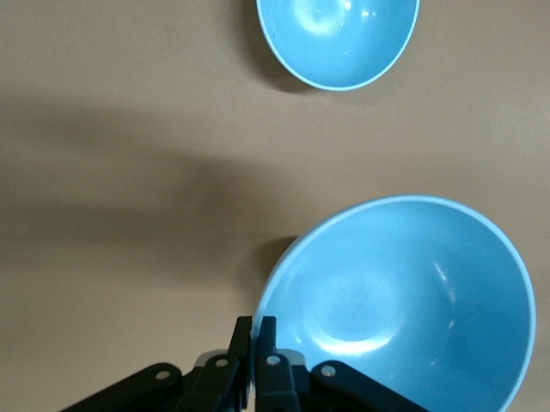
Q: Estimate the extra distance from the camera to the spot at <241, 70> compared with the spot at <327, 347>.
A. 3.3 in
B. 4.8 in
C. 2.2 in
D. 7.0 in
A: B.
Q: Which one is closer to the lens, the spot at <336, 194> or the spot at <102, 239>, in this image?
A. the spot at <336, 194>
B. the spot at <102, 239>
A: B.
Q: From where the camera stands, is the spot at <79, 106> or the spot at <466, 124> closer?
A. the spot at <466, 124>
B. the spot at <79, 106>
A: B.
Q: i need the depth for the spot at <131, 185>
A. 12.3 in
B. 24.3 in
C. 3.2 in
D. 6.2 in
A: A.
